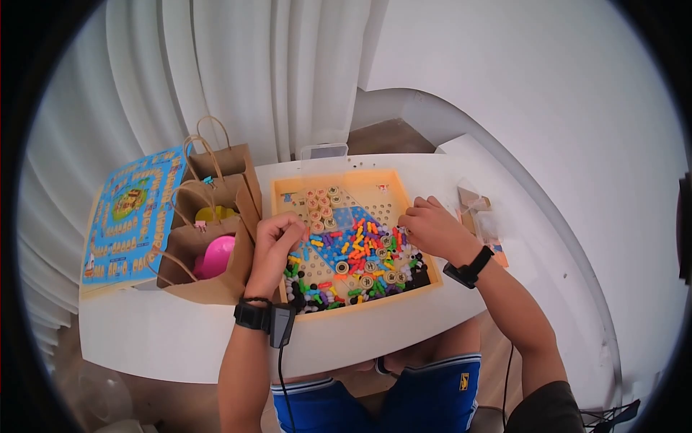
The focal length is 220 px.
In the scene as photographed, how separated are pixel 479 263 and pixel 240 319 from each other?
379 mm

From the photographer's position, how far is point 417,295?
1.283ft

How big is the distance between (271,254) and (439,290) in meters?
0.31

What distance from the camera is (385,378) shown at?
2.773 ft

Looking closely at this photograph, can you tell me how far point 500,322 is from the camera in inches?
11.06

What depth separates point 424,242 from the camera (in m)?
0.38

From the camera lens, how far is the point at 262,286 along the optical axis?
0.29 m

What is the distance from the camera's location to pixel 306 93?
76.7 centimetres

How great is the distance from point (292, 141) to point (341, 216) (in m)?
0.67

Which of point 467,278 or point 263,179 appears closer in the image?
point 467,278

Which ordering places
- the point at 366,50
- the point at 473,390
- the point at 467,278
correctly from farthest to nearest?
the point at 366,50, the point at 473,390, the point at 467,278

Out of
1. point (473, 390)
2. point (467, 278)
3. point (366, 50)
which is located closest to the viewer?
point (467, 278)

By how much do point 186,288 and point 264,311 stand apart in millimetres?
122

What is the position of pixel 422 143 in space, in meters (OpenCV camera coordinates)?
(0.557, -0.704, 1.696)

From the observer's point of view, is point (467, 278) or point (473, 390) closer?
point (467, 278)

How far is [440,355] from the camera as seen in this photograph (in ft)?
1.55

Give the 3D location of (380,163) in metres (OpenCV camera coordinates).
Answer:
(0.068, -0.174, 0.571)

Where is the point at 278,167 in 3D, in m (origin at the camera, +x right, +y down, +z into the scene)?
(-0.188, -0.151, 0.510)

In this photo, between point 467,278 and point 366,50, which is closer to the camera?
point 467,278

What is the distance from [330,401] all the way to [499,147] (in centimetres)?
175.2

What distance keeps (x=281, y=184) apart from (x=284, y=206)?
5.7cm

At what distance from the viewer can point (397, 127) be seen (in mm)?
1775

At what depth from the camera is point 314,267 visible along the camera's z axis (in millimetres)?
408
